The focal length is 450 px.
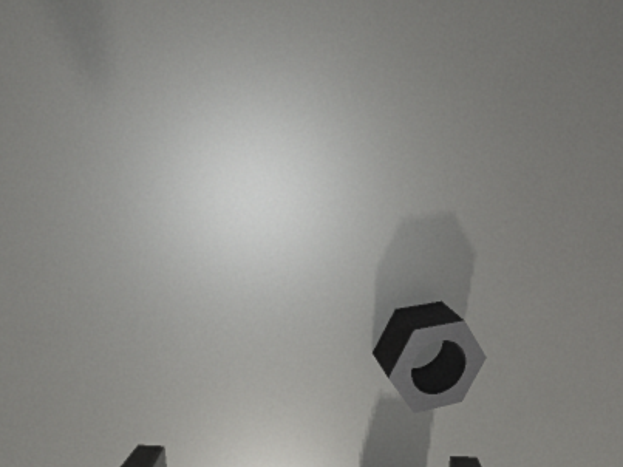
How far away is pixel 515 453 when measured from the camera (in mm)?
229

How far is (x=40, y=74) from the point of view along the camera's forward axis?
146mm

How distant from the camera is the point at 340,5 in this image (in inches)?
6.14

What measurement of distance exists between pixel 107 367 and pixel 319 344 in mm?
79

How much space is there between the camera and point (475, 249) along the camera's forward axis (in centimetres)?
19.2

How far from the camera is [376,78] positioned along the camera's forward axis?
165mm

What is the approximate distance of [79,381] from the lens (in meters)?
0.173

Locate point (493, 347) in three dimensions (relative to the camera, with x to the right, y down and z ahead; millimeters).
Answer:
(88, 55, 208)

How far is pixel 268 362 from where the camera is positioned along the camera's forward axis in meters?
0.186

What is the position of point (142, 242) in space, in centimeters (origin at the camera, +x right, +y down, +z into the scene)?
(-5.8, 0.3, 16.4)

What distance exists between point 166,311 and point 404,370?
9.4cm

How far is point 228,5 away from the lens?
15.0 cm

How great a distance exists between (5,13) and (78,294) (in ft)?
0.292
